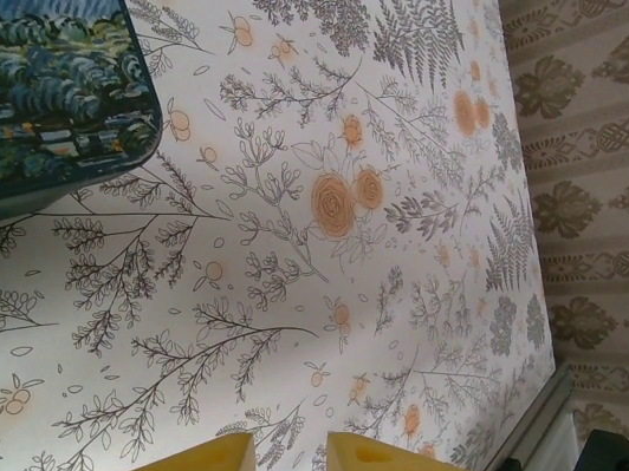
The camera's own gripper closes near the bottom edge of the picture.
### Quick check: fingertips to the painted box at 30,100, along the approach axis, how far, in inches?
1.3in from the fingertips.

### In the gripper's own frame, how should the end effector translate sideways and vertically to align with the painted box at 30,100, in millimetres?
Go 55mm to the left and 65mm up.

